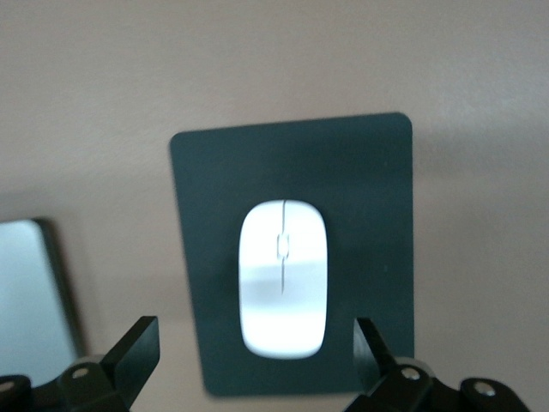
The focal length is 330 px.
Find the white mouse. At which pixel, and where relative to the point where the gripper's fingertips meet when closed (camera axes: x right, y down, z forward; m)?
[282, 276], offset (0.014, -0.020, 0.046)

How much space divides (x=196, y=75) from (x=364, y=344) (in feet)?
0.614

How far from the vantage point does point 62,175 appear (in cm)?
23.3

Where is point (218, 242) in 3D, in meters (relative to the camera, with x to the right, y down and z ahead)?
(-0.042, 0.023, 0.238)

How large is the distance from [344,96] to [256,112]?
59mm

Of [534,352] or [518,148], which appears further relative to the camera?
[534,352]

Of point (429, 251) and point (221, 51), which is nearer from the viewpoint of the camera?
point (221, 51)

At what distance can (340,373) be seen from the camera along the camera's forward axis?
0.255 meters

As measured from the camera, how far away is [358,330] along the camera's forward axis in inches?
5.51

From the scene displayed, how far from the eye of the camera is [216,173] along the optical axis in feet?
0.751

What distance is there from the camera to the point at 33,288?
0.238 meters

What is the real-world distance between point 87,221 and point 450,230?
0.846 feet

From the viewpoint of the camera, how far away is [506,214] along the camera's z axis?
22.7 cm

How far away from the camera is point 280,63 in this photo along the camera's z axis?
0.214 m

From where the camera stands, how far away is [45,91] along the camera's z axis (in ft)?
0.730

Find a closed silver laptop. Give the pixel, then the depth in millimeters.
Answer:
[30, 292], 238 millimeters

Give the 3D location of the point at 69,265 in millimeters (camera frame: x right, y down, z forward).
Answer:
(-155, 42, 245)

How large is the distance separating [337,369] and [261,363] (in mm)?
59
